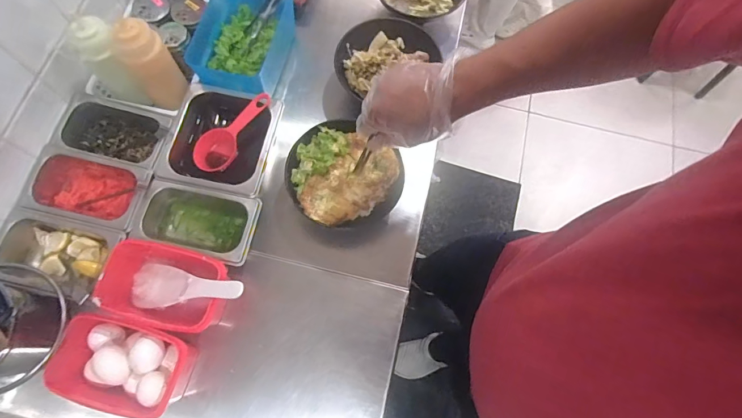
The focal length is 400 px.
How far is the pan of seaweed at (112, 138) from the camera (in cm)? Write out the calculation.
Edges: (62, 118), (159, 144)
Real span ≈ 16.6 cm
Span in pixels = √((159 − 62)² + (144 − 118)²) = 100 px
Depth = focal length × real span ÷ span in pixels = 400 × 16.6 ÷ 100 = 66.4 cm
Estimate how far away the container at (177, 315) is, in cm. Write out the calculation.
Edges: (104, 266), (225, 306)
Real span ≈ 18.4 cm
Span in pixels = √((225 − 104)² + (306 − 266)²) = 127 px
Depth = focal length × real span ÷ span in pixels = 400 × 18.4 ÷ 127 = 58.0 cm
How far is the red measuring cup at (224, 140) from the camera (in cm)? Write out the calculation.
Edges: (265, 92), (203, 171)
Real span ≈ 16.3 cm
Span in pixels = √((265 − 203)² + (171 − 92)²) = 100 px
Depth = focal length × real span ÷ span in pixels = 400 × 16.3 ÷ 100 = 65.2 cm
